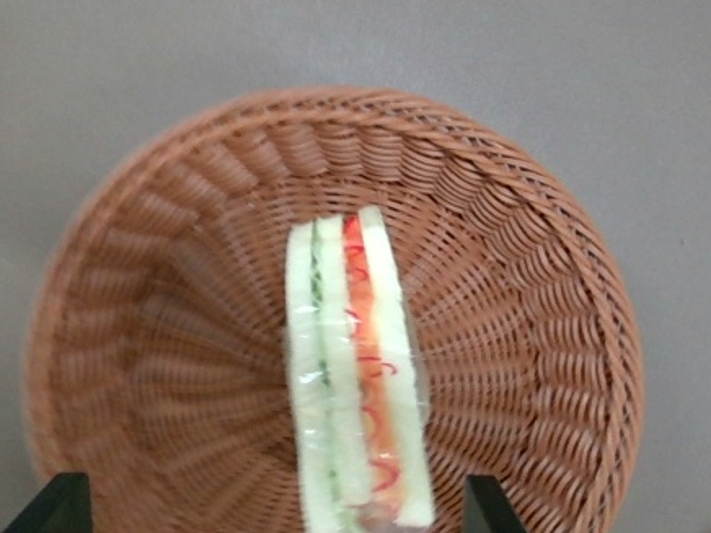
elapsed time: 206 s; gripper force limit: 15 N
(1) Tell me how far into the scene the sandwich at pixel x=359, y=387 sits, measured from the camera. Give it in centimetres. A rough figure will do. Return JSON.
Solution: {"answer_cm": 25}
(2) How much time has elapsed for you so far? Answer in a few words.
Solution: 206 seconds
(3) Camera distance of the basket at pixel x=145, y=356 in centimetres? A rough figure will do. Return JSON.
Solution: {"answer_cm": 34}
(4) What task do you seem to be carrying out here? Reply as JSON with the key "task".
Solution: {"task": "picking up a wrapped sandwich from a basket, or placing it there"}
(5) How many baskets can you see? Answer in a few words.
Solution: Just one
(6) what is distance of point x=543, y=224 to the camera
Give it in centimetres. A rough figure will do. Return JSON.
Solution: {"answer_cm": 29}
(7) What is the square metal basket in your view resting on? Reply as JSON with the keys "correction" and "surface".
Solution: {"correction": "the basket is round and woven, not square and metal", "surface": "a plain grey surface"}
